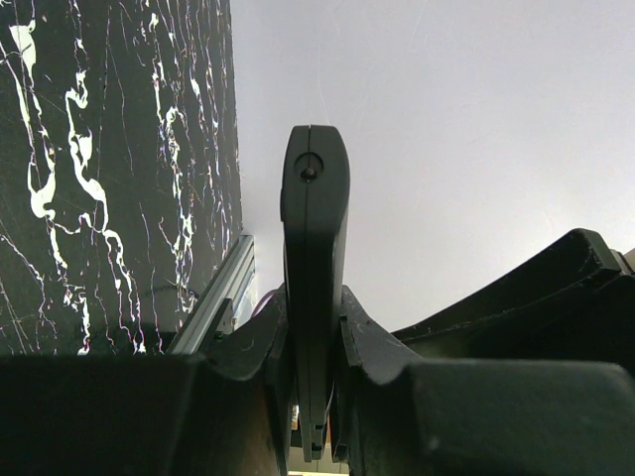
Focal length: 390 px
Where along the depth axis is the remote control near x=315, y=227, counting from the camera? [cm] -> 7.3 cm.
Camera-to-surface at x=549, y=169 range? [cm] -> 68.5 cm or so.
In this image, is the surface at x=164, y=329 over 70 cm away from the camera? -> No
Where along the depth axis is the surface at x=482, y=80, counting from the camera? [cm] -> Roughly 63.3 cm.
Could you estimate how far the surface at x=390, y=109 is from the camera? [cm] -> Somewhere near 65.7 cm.
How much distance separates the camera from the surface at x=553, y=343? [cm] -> Roughly 16.3 cm.
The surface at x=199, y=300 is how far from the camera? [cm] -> It's 46.6 cm away.
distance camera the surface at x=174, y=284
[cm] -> I'd estimate 38.1 cm.
